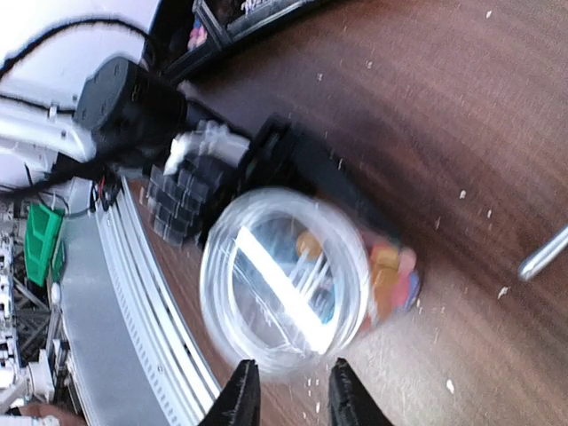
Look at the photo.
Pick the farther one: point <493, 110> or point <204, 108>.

Point <204, 108>

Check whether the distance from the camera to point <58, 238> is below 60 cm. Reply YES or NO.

NO

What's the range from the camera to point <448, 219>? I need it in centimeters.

17.4 cm

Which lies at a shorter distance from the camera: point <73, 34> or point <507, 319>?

Point <507, 319>

